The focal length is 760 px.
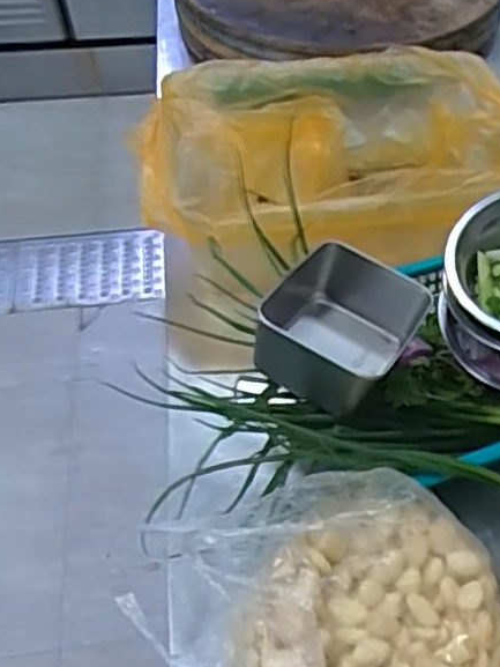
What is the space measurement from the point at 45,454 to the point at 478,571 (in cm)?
129.6

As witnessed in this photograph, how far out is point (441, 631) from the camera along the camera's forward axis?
0.517 meters

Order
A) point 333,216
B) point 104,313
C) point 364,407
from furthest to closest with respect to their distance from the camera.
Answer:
point 104,313 > point 333,216 > point 364,407

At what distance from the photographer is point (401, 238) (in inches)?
29.50

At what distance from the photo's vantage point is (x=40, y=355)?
6.081 feet

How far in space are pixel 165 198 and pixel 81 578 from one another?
983 millimetres

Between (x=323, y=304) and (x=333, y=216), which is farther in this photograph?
(x=333, y=216)

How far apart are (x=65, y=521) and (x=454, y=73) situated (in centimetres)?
113.3

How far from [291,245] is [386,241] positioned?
9.5cm

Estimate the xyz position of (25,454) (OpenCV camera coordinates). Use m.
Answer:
(-0.459, 0.261, 1.687)

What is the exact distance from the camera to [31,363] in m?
1.844

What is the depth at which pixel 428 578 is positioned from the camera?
53.9 centimetres

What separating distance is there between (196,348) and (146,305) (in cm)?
114.0

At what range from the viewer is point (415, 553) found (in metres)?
0.542

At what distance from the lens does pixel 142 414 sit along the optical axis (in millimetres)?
1698

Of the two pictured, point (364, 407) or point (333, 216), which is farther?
point (333, 216)

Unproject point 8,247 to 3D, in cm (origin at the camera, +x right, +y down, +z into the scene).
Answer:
(-59.0, -20.8, 206.3)

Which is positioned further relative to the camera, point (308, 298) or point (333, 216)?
point (333, 216)

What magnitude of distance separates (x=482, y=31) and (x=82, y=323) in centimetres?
119.6

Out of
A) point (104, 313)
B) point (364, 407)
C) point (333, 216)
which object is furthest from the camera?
point (104, 313)

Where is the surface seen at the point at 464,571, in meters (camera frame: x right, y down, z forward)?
(0.156, 0.173, 0.525)

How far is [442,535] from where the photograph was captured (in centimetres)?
54.2

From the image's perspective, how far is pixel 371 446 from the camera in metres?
0.565
